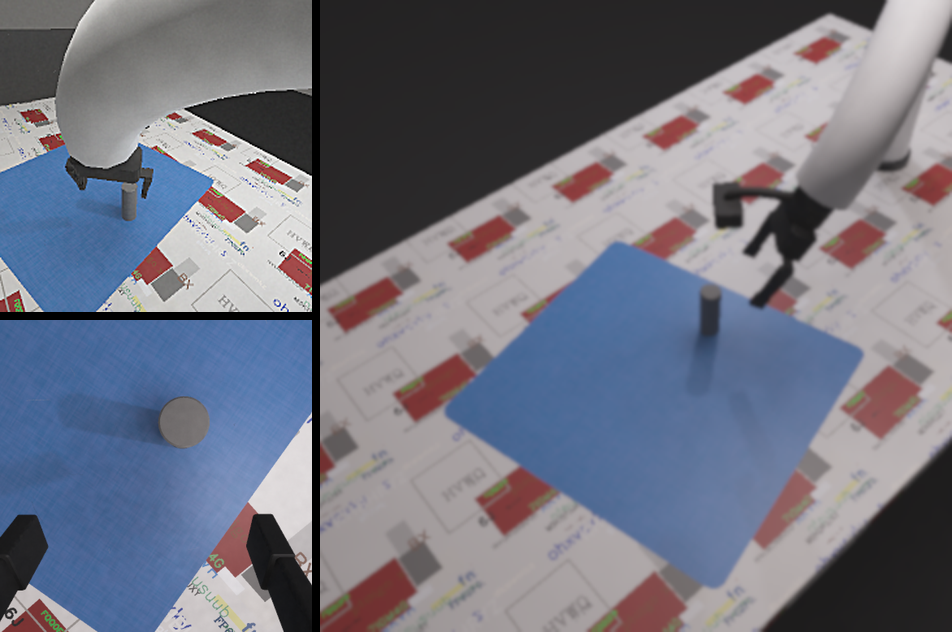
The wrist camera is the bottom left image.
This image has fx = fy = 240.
Q: I want to know how far the cylinder @ (183,421) is from the camera. Use a full sentence.
A: The cylinder @ (183,421) is at a depth of 137 mm.
Q: Which would the camera see as farther away: point (204,587) or point (308,383)? Use a full sentence.
A: Measured from the camera, the farther of point (204,587) and point (308,383) is point (204,587).
Q: camera to point (145,438) distance pls
Use a full sentence.
A: The distance from the camera to point (145,438) is 224 mm.
Q: What distance separates point (163,460) from the camera? Use a full sentence.
A: In this image, the depth of point (163,460) is roughly 224 mm.
